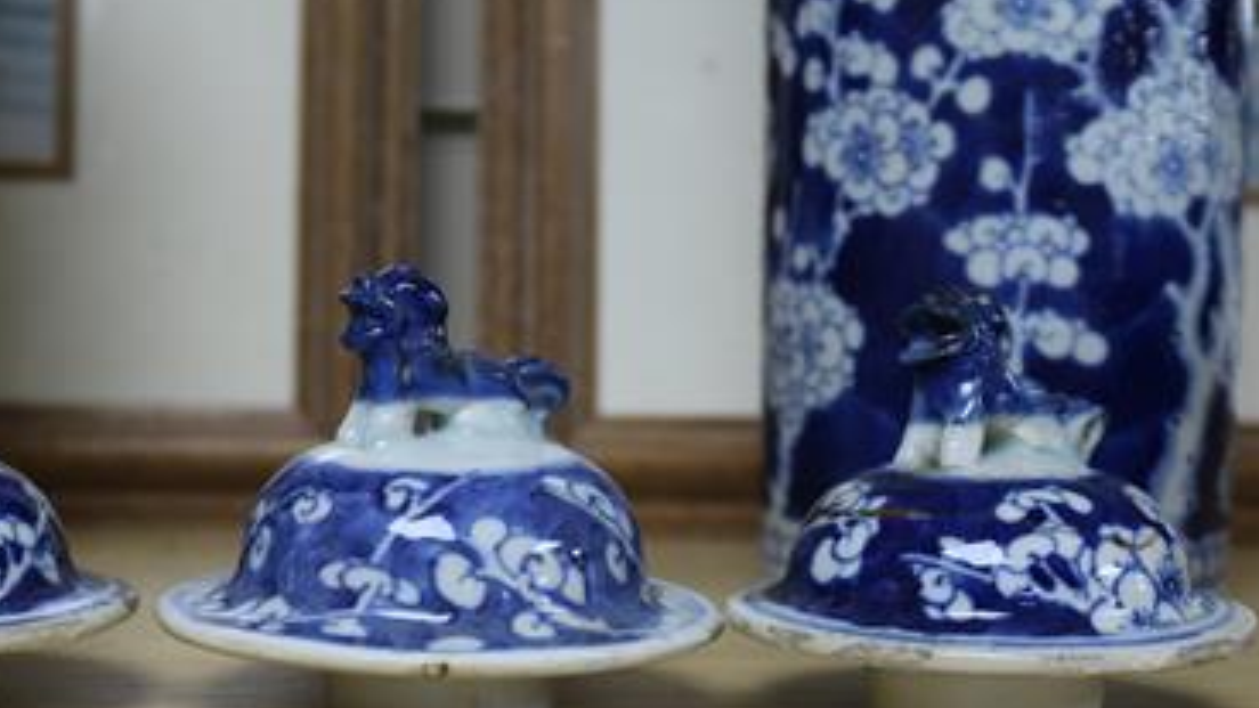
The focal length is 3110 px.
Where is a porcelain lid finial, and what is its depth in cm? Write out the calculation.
Position in the image: (983, 398)
Edges: (904, 312), (1062, 473)
Apparent span = √((1062 - 904)² + (473 - 312)²) = 226 px
Actual span ≈ 4.6 cm
Depth = focal length × actual span / apparent span = 3110 × 4.6 / 226 = 63.3 cm
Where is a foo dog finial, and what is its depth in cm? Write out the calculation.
Position in the image: (432, 371)
Edges: (347, 323), (542, 429)
Apparent span = √((542 - 347)² + (429 - 323)²) = 222 px
Actual span ≈ 4.6 cm
Depth = focal length × actual span / apparent span = 3110 × 4.6 / 222 = 64.4 cm
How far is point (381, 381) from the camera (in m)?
0.643
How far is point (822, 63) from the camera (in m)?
0.777
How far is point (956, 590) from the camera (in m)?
0.607
